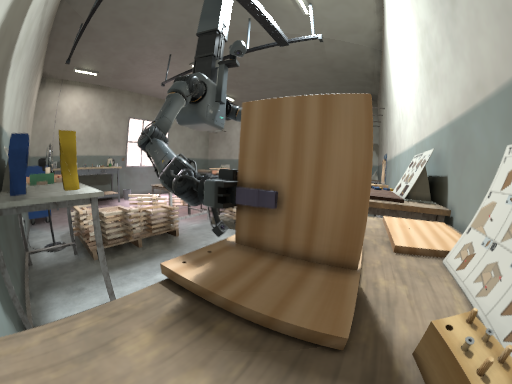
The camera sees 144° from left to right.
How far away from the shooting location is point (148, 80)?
407.7cm

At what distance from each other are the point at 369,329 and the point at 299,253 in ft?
0.564

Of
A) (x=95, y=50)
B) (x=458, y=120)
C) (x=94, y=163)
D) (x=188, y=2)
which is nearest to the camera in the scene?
(x=458, y=120)

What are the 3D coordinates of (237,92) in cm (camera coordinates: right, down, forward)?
(-53.1, -285.8, 535.1)

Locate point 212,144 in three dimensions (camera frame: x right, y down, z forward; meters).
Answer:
(-1.708, -1.866, 7.719)

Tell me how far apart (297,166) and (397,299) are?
25.6cm

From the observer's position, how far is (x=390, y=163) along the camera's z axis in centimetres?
255.8

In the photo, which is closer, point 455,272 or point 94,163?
point 455,272

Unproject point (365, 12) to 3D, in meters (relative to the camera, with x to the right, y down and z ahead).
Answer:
(1.418, -2.325, 1.621)

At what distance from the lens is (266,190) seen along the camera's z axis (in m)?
0.332

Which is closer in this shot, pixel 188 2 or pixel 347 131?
pixel 347 131

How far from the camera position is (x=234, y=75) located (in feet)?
13.763

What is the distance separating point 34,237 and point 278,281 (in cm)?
334.3

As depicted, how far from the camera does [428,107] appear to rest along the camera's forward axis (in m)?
0.831

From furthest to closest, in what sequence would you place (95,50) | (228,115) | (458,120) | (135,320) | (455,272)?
1. (95,50)
2. (228,115)
3. (458,120)
4. (455,272)
5. (135,320)

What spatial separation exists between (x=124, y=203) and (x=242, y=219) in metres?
5.043

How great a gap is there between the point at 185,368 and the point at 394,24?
2486mm

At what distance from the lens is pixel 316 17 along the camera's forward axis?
1977 mm

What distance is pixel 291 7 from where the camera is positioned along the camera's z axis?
184.1 cm

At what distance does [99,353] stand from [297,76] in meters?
4.970

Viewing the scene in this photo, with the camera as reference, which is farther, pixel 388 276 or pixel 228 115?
pixel 228 115

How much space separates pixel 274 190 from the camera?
0.336 meters

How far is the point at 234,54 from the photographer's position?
3.105 ft
